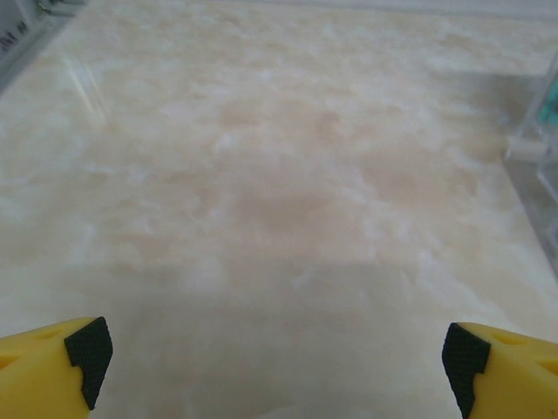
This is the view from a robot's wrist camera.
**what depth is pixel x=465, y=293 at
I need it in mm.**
167 mm

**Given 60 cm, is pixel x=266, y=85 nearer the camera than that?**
Yes

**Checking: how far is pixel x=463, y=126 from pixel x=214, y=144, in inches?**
7 in

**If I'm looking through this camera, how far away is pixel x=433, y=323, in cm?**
16 cm

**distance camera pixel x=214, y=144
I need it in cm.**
23 cm

